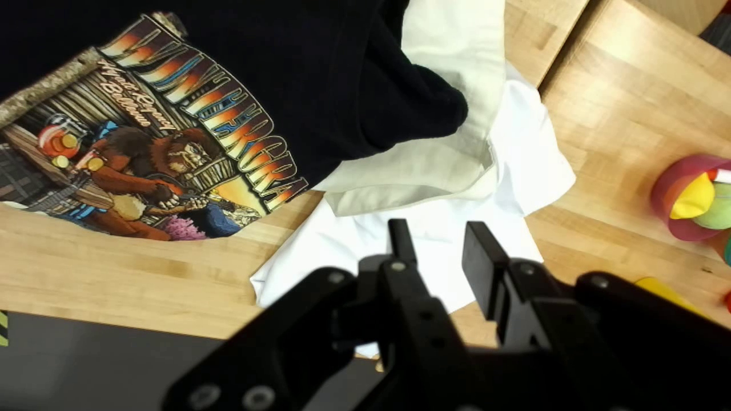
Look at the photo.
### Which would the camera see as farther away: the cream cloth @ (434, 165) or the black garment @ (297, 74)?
The cream cloth, by depth.

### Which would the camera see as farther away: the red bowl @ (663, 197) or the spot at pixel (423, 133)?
The red bowl @ (663, 197), by depth.

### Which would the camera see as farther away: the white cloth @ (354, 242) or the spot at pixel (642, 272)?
The spot at pixel (642, 272), by depth.

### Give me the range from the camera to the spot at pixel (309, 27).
Depth: 29.8 centimeters.

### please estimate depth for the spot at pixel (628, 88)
Estimated at 51.4 centimeters.

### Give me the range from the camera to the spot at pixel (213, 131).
32.4 centimeters from the camera.

